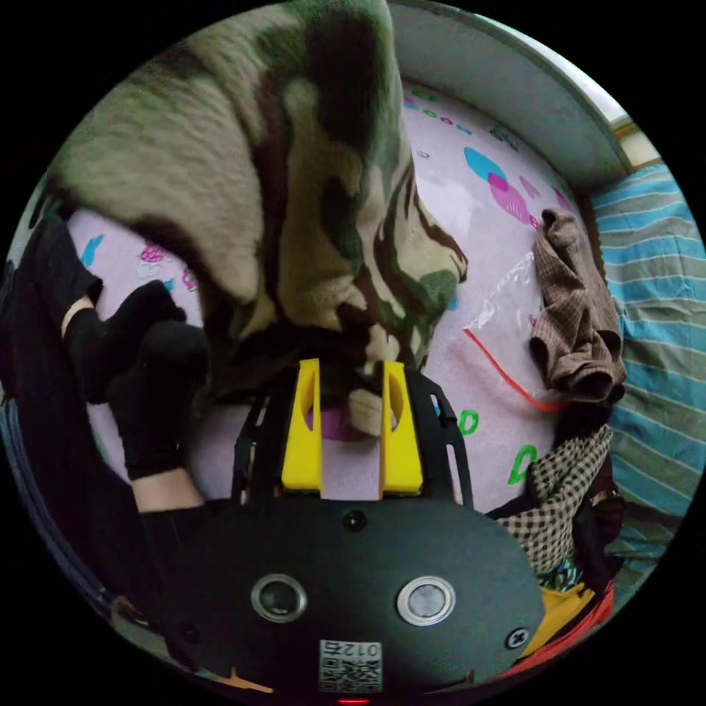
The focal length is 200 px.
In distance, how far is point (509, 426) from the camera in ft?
0.796
